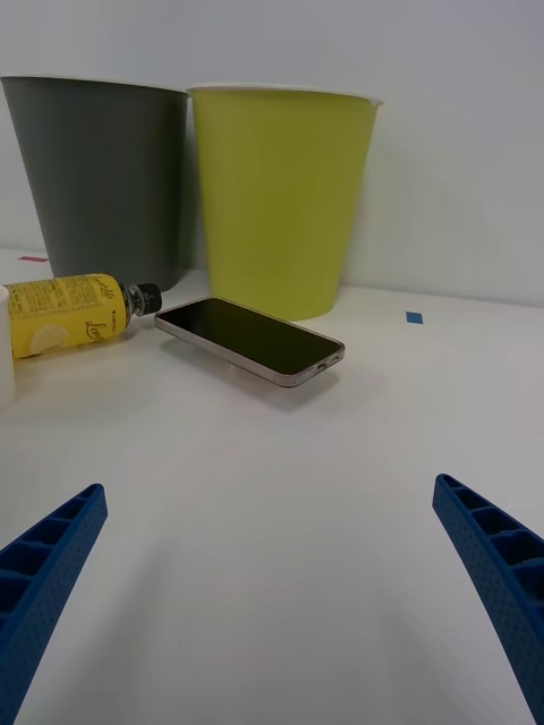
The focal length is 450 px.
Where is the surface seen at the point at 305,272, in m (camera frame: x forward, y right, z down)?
(0.498, 0.039, -0.102)

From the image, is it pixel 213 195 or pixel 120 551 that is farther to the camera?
pixel 213 195

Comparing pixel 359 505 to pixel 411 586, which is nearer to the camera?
pixel 411 586

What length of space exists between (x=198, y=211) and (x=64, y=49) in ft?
0.86

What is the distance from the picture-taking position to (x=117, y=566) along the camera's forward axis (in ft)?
0.71

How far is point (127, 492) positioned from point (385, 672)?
162 mm

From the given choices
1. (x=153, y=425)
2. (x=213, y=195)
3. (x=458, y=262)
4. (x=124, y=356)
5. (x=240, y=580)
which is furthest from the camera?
(x=458, y=262)

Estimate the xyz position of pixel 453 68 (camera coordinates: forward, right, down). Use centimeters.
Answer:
(50.7, 21.1, -34.0)

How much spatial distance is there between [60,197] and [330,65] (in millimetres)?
352

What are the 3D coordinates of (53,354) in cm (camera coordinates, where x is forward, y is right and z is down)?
(41.0, -20.0, -0.9)

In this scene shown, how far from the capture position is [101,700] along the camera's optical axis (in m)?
0.17

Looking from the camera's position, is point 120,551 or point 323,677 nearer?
point 323,677

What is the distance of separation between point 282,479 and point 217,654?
4.39 inches

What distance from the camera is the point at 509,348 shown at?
48.4 cm

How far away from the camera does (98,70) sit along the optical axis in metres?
0.58

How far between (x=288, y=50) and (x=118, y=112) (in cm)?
23.1

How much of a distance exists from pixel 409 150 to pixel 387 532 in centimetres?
49.2

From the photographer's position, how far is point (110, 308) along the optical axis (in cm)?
41.0

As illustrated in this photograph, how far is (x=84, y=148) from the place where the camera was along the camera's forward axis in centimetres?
44.8

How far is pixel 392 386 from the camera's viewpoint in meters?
0.39

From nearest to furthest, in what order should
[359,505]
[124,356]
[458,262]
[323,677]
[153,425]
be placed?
1. [323,677]
2. [359,505]
3. [153,425]
4. [124,356]
5. [458,262]

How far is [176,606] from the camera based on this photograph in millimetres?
199

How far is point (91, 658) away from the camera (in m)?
0.18
